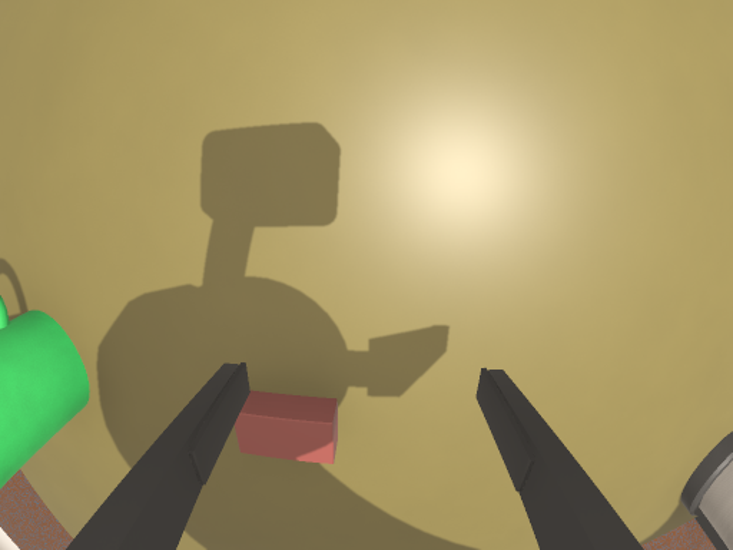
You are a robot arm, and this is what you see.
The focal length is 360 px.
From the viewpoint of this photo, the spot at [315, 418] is 5.5 in away.
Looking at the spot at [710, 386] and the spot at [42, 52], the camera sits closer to the spot at [42, 52].
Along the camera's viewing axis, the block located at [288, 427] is 5.5 in out.
